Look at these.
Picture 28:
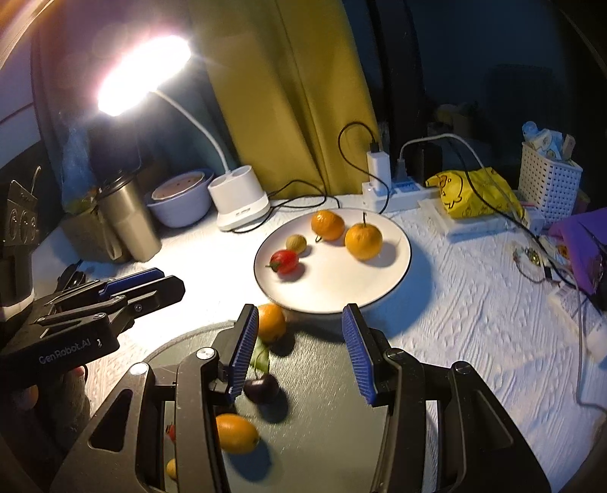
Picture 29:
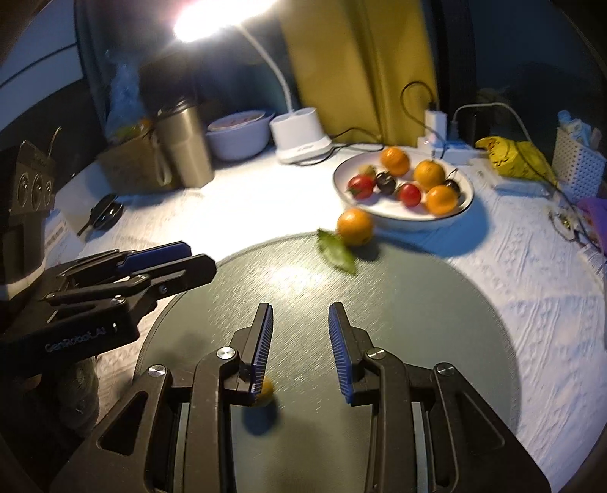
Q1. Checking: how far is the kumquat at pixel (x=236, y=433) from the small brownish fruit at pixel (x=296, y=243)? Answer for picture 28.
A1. Around 220 mm.

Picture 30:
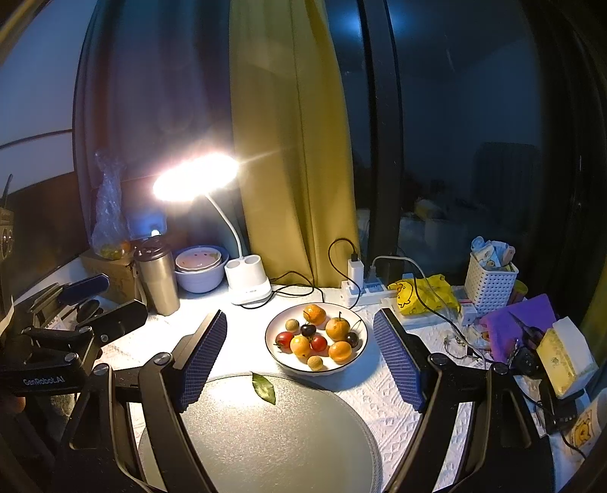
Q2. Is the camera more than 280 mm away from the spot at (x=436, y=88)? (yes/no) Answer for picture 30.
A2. Yes.

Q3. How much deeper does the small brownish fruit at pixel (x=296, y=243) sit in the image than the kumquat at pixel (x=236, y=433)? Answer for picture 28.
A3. Around 172 mm.

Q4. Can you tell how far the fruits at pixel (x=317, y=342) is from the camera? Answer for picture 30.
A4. Around 363 mm.

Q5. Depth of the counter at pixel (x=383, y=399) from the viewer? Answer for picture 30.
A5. Around 274 mm.

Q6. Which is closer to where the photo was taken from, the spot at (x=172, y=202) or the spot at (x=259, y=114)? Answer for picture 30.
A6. The spot at (x=259, y=114).

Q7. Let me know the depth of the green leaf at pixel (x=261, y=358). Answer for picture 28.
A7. Around 194 mm.

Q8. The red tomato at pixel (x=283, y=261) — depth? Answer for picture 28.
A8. Around 259 mm.

